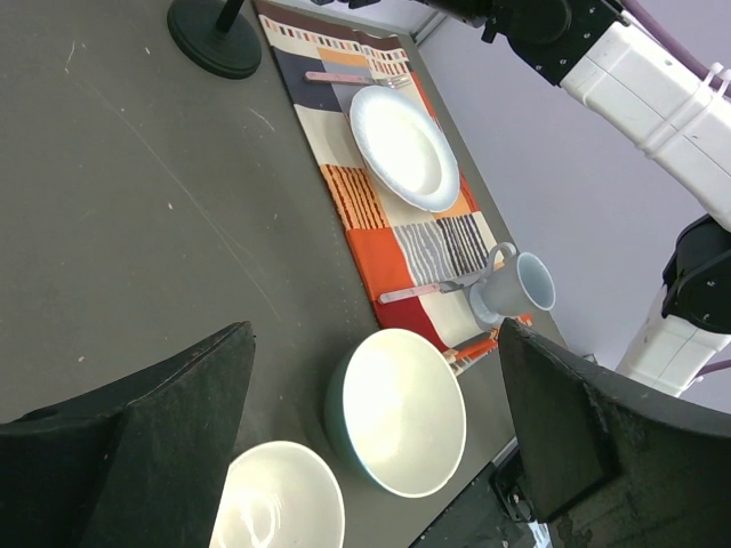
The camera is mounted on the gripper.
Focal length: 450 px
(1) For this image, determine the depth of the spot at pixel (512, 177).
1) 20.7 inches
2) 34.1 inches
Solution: 2
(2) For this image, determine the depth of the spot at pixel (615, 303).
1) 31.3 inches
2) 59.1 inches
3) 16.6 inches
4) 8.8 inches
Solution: 1
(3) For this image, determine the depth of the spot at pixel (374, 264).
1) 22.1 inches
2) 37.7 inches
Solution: 1
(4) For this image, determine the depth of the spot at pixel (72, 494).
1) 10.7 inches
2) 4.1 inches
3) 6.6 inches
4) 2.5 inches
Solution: 4
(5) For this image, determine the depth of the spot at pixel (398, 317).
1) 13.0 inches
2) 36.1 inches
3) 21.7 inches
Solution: 3
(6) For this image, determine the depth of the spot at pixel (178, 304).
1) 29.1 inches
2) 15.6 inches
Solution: 2
